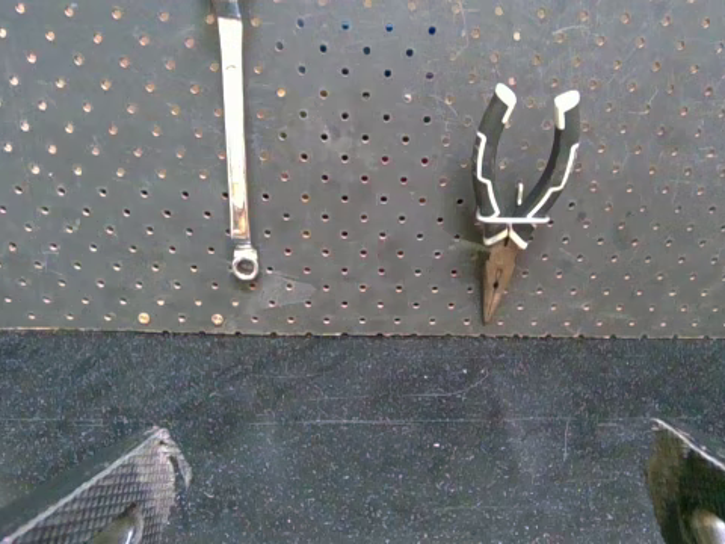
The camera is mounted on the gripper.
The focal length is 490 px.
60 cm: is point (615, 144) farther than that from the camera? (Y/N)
N
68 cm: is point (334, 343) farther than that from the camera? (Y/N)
N
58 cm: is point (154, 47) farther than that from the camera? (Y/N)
N
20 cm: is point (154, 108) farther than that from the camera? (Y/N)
Y
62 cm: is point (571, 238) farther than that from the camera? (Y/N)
N
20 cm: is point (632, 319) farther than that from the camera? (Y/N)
Y
